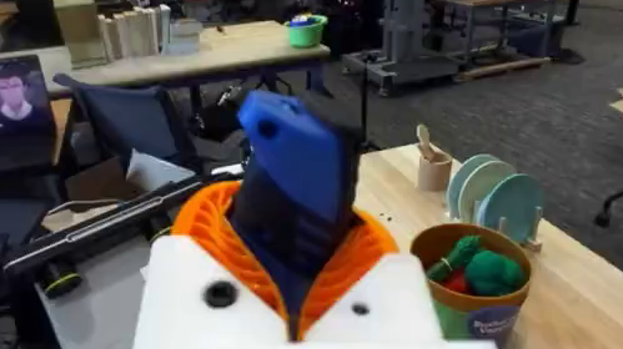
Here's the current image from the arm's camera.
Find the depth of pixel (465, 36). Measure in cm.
488.9
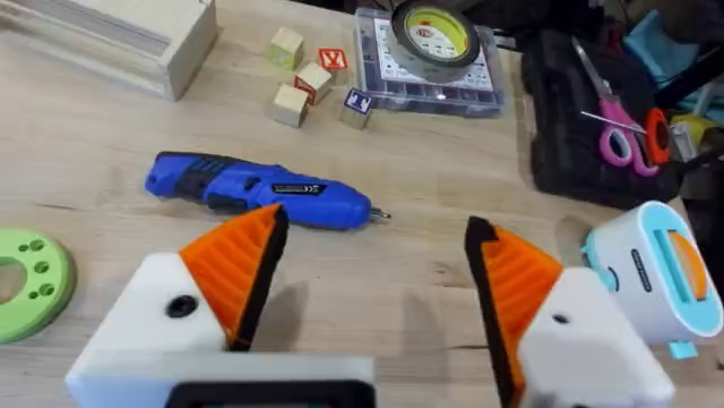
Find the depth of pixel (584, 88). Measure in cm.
51.7
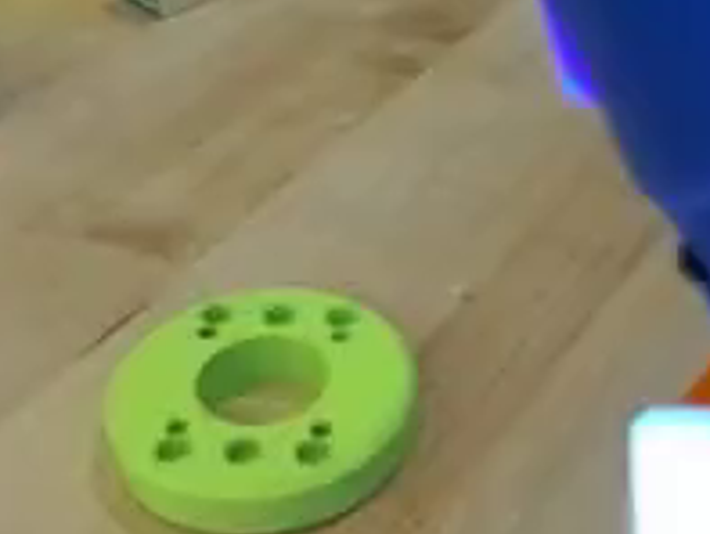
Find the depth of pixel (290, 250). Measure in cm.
47.3
